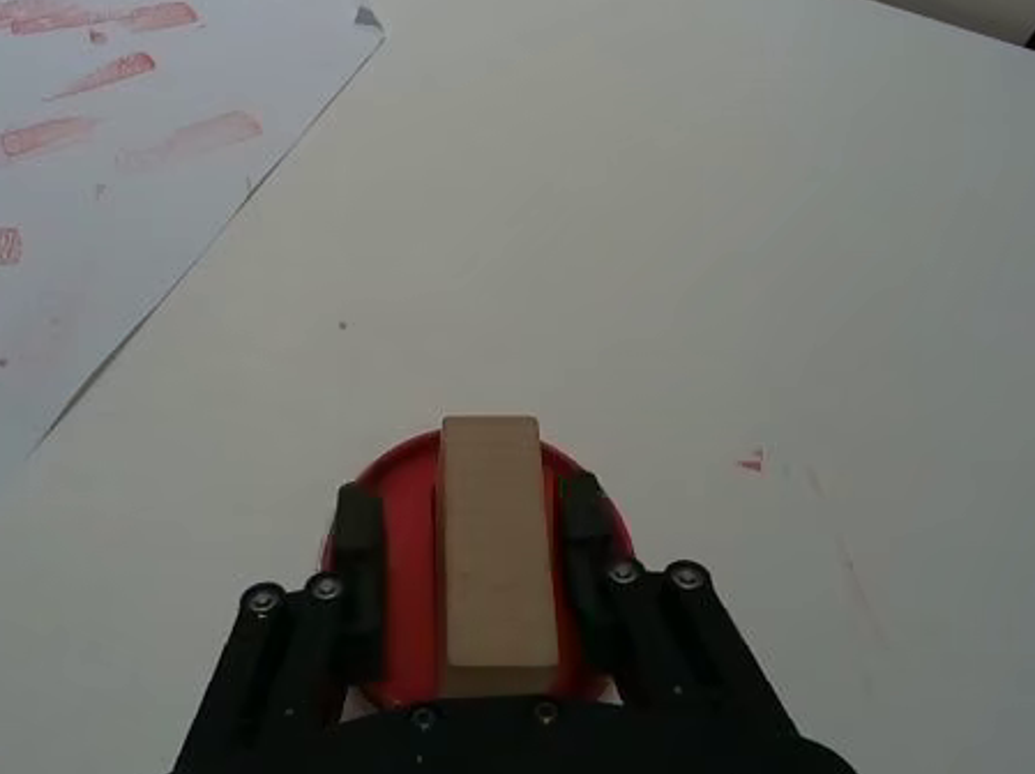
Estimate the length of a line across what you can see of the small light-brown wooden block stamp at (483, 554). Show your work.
True size ≈ 1.8 cm
Opposite edges: (444, 555), (550, 554)
Apparent size = √((550 − 444)² + (555 − 554)²) = 106 px
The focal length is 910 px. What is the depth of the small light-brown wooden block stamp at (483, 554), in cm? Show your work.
Distance from the camera = focal length × true size / apparent size = 910 × 1.8 / 106 = 15.5 cm
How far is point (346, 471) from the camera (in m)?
0.205
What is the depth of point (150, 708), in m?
0.172
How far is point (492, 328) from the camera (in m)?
0.233
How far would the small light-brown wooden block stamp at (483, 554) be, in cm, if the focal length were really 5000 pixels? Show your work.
Distance from the camera = focal length × true size / apparent size = 5000 × 1.8 / 106 = 84.9 cm
